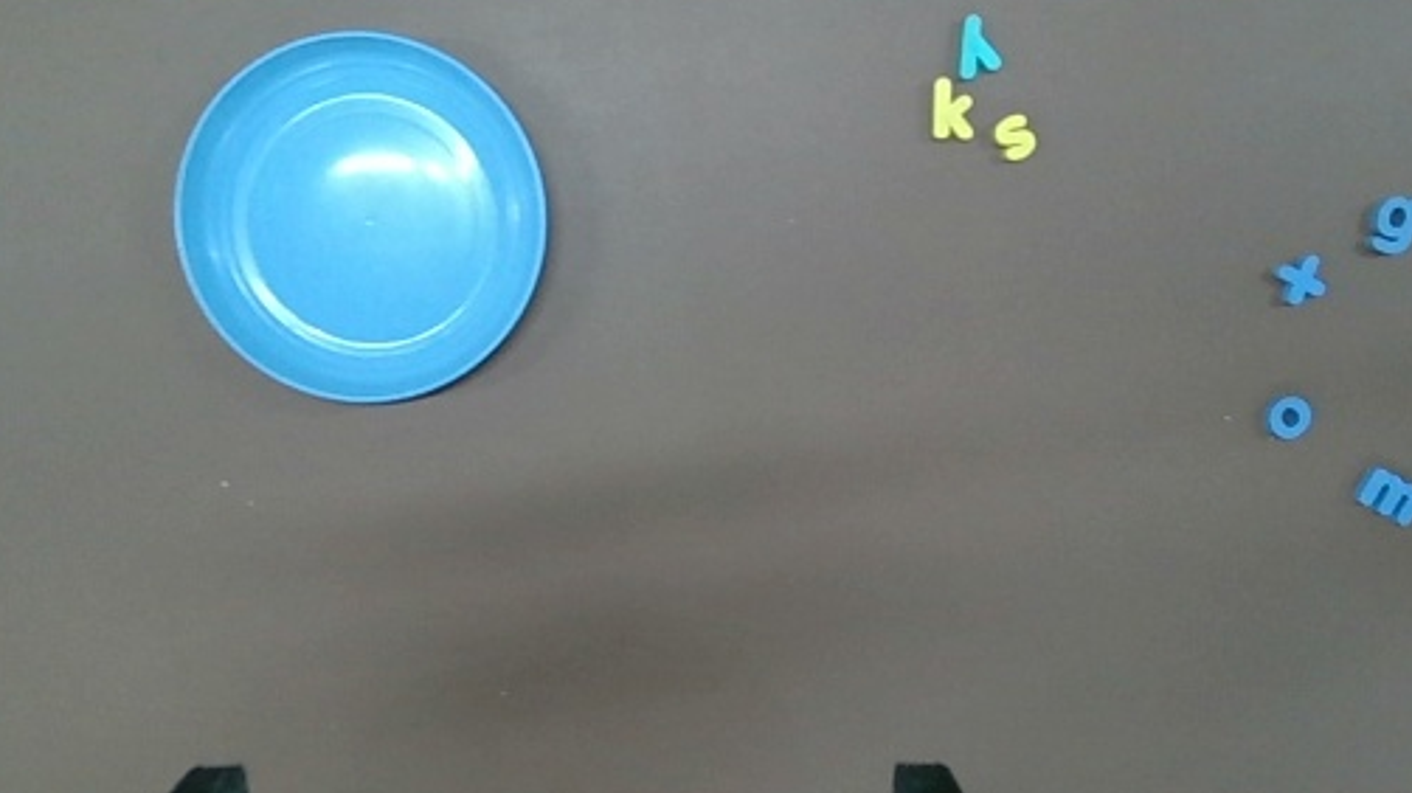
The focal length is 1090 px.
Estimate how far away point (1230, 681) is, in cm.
65.9
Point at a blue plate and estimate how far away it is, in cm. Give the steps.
Position in the image: (358, 201)
Endpoints: (175, 216), (544, 216)
Size in the image = 544 - 175 = 369 px
True size: about 19.7 cm
Distance = focal length * true size / size in the image = 1090 * 19.7 / 369 = 58.2 cm
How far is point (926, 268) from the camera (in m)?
0.622
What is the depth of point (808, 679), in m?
0.649
